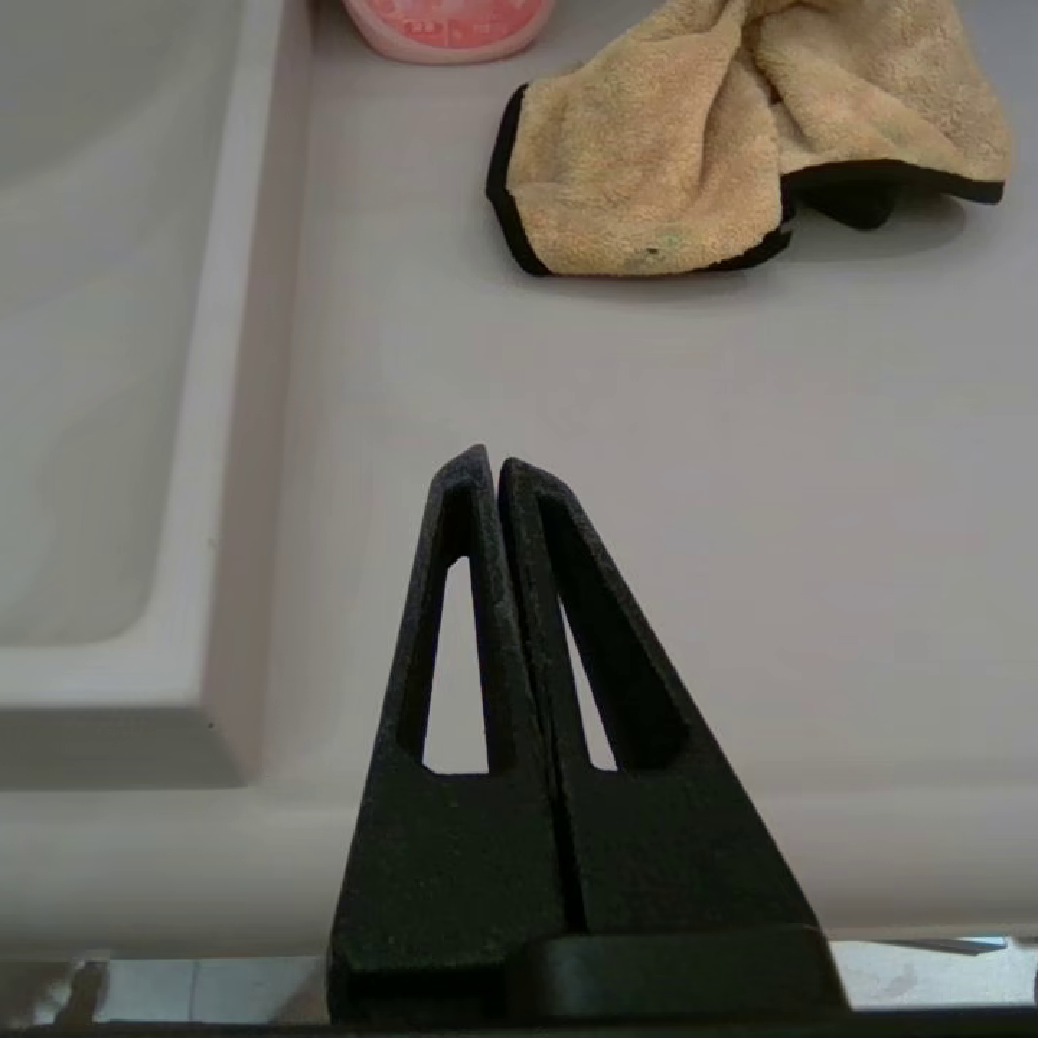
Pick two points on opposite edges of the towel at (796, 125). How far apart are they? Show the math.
Real size ≈ 18.1 cm
Edge pixels: (492, 155), (1000, 106)
Apparent size = sqrt((1000 - 492)^2 + (155 - 106)^2) = 510 px
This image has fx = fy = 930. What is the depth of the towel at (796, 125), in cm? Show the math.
Depth = focal length * real size / apparent size = 930 * 18.1 / 510 = 33.0 cm
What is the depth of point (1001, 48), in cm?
40.3
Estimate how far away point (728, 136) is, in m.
0.32
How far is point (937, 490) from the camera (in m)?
0.28
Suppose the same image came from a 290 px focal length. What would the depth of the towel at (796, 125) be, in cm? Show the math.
Depth = focal length * real size / apparent size = 290 * 18.1 / 510 = 10.3 cm
